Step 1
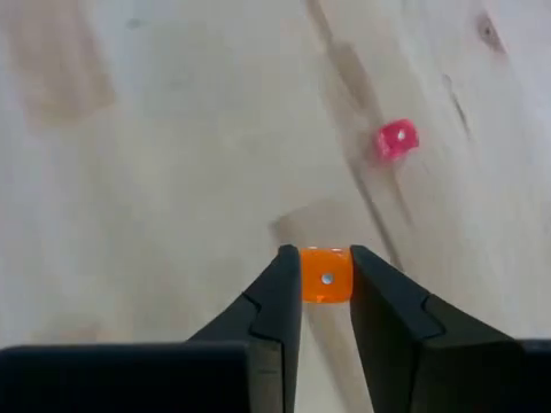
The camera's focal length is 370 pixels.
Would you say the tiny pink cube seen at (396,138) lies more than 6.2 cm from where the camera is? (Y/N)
Y
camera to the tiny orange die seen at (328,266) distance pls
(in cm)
9.7 cm.
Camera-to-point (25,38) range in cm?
Somewhere near 18.4 cm.
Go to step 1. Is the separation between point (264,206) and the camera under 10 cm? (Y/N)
N
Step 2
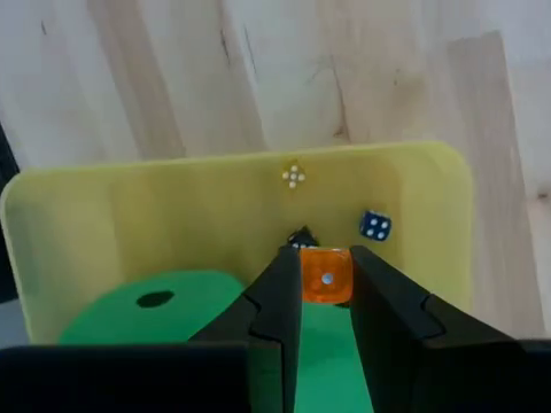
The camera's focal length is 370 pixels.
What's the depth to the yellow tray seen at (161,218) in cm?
Somewhere near 22.1 cm.
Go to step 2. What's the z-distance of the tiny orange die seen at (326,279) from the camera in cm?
10.1 cm, roughly.
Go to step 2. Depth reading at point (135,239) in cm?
It's roughly 22.5 cm from the lens.
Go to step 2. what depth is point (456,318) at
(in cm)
Point (456,318) sits about 6.3 cm away.
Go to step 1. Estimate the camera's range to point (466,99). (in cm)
I'd say 16.5 cm.
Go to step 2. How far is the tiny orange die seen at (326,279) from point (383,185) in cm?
Roughly 12.0 cm.
